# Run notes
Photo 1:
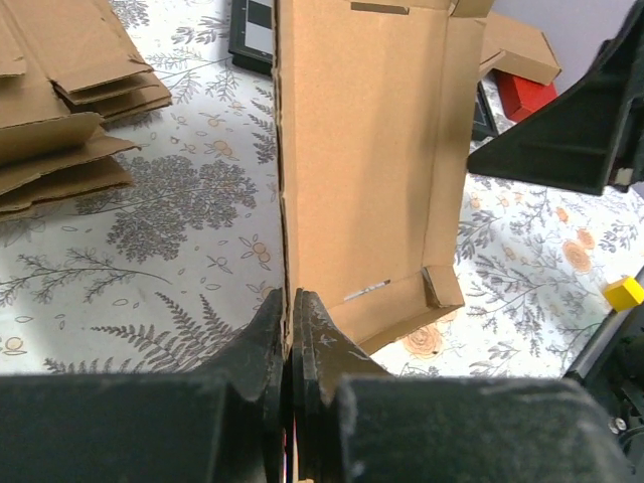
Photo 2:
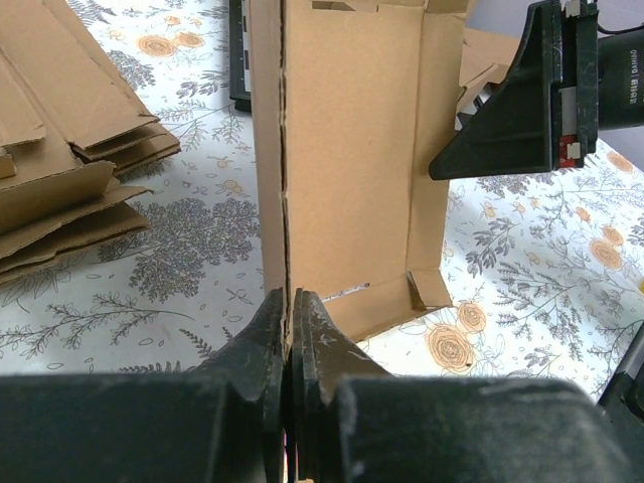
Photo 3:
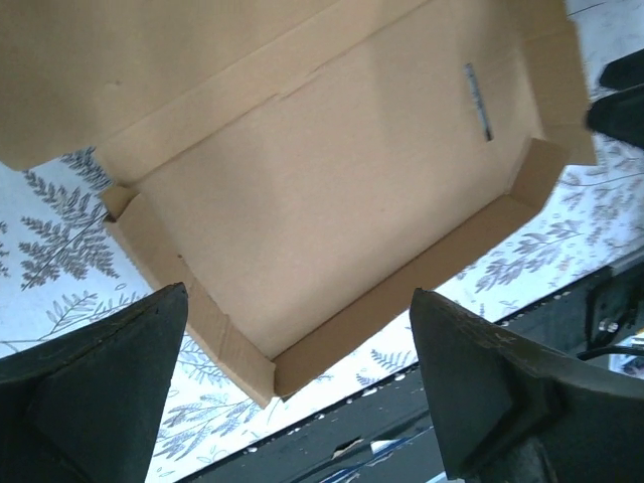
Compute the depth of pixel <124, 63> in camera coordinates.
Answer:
18.1 cm.
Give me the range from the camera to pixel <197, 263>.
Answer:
22.2 cm.
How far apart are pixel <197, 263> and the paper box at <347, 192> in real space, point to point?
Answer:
9.1 cm.
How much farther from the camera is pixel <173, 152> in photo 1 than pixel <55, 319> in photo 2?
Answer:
7.2 cm.
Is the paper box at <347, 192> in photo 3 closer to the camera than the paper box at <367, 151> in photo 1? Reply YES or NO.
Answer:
YES.
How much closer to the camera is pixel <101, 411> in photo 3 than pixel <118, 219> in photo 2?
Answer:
18.9 cm.
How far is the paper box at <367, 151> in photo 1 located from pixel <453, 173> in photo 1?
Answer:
7.2 cm.
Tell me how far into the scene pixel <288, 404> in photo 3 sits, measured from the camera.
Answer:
27.7 cm.
